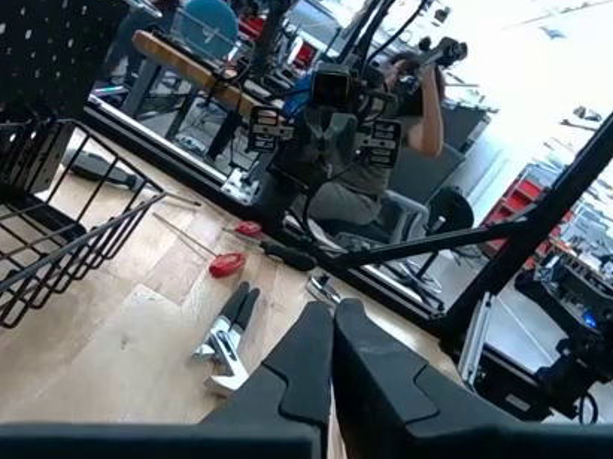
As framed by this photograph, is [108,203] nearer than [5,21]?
No

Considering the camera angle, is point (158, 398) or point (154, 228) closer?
point (158, 398)

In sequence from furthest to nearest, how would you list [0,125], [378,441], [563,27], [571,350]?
[563,27] → [571,350] → [0,125] → [378,441]

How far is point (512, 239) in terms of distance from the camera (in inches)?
30.18

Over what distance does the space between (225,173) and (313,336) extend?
29.20 inches

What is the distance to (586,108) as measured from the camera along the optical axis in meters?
4.077

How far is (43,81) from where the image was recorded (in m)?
0.350

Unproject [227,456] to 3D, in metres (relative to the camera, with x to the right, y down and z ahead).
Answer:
(-0.006, 0.017, 0.035)

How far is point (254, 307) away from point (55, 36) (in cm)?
29.8

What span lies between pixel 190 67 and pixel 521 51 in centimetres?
347.2

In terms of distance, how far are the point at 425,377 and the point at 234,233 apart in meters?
0.581

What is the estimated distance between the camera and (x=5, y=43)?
29.1cm

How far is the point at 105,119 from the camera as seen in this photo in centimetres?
71.3

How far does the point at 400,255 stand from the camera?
0.792 metres

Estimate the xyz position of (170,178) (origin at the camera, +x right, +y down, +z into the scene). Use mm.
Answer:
(-195, -74, 687)

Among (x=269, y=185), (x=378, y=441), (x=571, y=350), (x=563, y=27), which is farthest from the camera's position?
(x=563, y=27)

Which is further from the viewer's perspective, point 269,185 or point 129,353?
point 269,185

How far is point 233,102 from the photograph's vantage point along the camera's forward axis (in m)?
1.873

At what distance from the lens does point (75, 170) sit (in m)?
0.523

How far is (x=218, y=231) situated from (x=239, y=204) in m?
0.123

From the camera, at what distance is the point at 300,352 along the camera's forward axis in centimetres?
7.8

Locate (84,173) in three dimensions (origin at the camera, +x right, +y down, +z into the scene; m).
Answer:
(-0.248, -0.062, 0.530)

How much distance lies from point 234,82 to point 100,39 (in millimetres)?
1555
